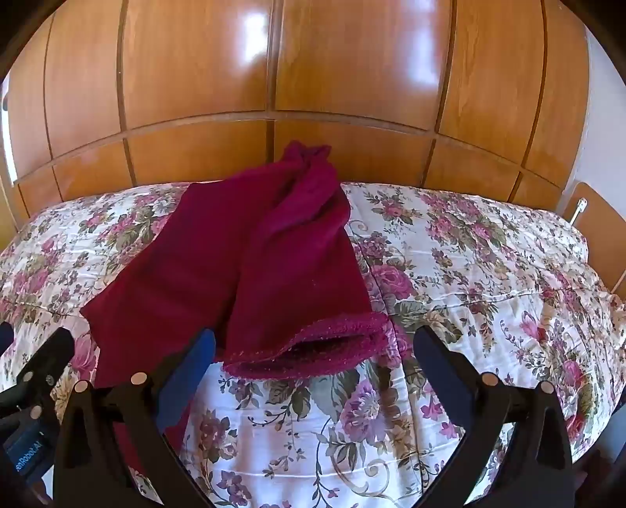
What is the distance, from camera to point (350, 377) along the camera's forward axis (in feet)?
0.619

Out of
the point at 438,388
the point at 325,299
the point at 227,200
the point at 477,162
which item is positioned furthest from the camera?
the point at 477,162

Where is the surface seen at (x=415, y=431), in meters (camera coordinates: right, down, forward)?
(0.087, 0.144, 0.152)

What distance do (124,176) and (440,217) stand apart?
2.603ft

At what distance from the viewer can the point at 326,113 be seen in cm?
44.9

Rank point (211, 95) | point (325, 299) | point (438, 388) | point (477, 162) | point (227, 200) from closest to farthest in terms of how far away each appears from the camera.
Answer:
1. point (438, 388)
2. point (325, 299)
3. point (227, 200)
4. point (211, 95)
5. point (477, 162)

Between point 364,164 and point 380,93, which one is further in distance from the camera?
point 364,164

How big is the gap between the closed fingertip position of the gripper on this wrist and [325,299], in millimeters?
74

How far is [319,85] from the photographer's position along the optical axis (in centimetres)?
40.6

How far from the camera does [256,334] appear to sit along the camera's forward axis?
0.163 metres

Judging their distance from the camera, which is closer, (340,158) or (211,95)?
(211,95)

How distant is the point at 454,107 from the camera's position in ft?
1.385

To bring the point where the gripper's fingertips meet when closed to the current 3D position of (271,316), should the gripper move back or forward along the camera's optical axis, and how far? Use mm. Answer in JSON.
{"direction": "forward", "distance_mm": 50}

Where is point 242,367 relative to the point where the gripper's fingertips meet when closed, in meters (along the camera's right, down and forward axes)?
(-0.053, 0.042, 0.030)

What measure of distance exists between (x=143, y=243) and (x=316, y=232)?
27.3 cm

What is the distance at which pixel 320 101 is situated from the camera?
431 millimetres

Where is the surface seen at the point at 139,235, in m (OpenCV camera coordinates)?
(-0.285, -0.042, 0.320)

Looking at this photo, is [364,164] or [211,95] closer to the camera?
[211,95]

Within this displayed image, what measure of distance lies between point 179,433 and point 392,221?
402mm

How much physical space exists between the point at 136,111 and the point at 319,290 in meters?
0.607

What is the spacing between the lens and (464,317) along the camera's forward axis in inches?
9.62

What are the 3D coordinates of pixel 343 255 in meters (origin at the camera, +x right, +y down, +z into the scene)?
(0.034, -0.006, 0.264)

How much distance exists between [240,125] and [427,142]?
44.6 centimetres

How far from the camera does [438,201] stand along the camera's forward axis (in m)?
0.468

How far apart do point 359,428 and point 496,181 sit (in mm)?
771

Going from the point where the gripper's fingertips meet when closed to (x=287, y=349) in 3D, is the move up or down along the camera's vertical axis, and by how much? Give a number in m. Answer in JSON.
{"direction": "down", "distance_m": 0.023}

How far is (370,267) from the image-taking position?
0.980ft
